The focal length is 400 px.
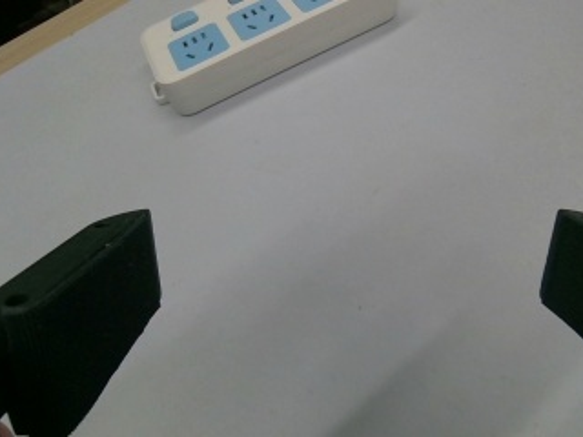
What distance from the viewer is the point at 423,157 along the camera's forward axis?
20.2 centimetres

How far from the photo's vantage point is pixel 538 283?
0.517 ft

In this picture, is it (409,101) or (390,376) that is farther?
(409,101)

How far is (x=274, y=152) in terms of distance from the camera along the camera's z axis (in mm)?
229

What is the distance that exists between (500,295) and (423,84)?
131 mm

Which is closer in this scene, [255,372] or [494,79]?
[255,372]

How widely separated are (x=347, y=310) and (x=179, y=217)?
10.7 centimetres

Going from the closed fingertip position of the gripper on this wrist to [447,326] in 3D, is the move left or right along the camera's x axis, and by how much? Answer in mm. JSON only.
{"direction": "right", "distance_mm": 46}

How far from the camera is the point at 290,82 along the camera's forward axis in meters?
0.26

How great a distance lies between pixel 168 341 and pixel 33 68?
0.28 meters

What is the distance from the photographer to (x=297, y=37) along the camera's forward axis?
0.24 m

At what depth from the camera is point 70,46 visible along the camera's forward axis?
0.34 metres

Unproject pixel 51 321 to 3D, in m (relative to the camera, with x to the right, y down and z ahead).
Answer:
(-0.036, 0.016, 0.063)

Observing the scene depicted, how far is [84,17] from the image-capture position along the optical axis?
0.41m

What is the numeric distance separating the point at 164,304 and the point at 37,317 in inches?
5.56

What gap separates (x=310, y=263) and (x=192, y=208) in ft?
0.25

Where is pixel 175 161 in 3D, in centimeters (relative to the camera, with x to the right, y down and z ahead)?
(-6.9, -3.5, 24.4)

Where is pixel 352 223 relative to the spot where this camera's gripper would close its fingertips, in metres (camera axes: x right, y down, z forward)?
(0.012, -0.005, 0.081)

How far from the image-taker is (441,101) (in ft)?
0.71

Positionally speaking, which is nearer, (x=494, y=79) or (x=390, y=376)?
(x=390, y=376)

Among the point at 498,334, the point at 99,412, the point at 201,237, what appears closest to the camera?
the point at 498,334

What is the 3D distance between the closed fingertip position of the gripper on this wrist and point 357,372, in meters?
0.07

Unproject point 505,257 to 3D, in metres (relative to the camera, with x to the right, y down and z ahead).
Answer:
(0.094, 0.017, 0.166)

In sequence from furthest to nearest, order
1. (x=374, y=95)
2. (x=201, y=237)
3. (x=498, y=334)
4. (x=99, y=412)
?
1. (x=374, y=95)
2. (x=201, y=237)
3. (x=99, y=412)
4. (x=498, y=334)

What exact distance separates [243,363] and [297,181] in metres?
0.10

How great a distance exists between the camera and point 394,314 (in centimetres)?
16.7

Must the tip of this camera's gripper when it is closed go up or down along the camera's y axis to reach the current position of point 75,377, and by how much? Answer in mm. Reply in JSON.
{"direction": "down", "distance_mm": 19}
